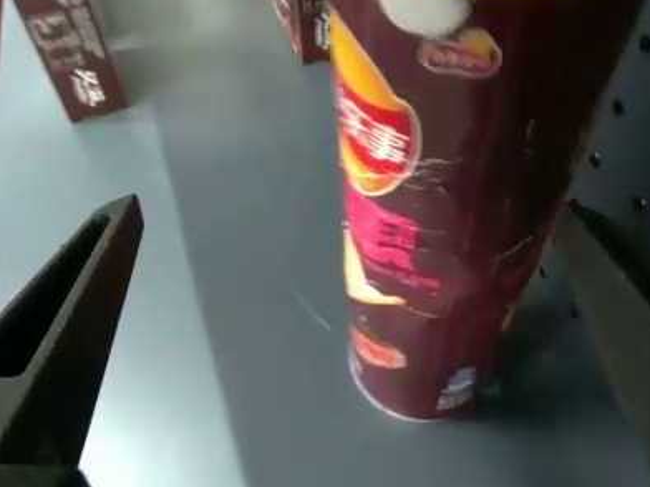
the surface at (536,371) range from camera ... 10.8 inches
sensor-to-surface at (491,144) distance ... 4.9 inches
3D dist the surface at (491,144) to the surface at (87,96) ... 13.6 inches
